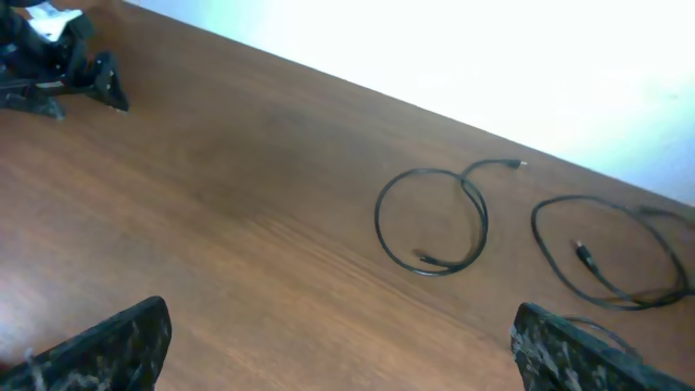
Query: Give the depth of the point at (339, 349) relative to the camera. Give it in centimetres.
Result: 45.9 cm
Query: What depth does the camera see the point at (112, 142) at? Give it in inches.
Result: 25.5 in
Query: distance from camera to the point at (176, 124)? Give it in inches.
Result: 27.1 in
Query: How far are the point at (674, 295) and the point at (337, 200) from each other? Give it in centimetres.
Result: 54.2 cm
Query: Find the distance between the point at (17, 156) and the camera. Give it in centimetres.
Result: 61.3 cm
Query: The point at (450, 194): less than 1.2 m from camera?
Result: yes
